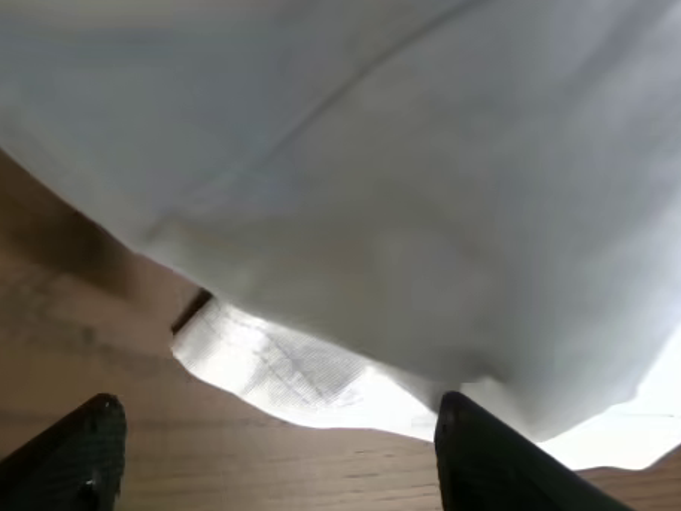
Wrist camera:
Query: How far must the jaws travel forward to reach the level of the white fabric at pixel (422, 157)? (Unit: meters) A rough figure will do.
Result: 0.03 m
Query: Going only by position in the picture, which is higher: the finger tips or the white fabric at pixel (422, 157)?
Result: The white fabric at pixel (422, 157)
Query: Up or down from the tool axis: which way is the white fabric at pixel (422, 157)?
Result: Up
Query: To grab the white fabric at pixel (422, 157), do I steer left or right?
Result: Right
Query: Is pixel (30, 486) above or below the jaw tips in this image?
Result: Below
